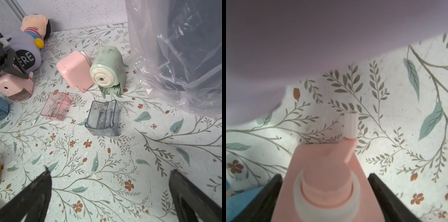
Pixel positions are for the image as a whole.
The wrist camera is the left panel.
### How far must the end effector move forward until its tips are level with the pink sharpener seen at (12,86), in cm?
about 26.9 cm

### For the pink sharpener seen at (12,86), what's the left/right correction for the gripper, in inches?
left 10.9 in

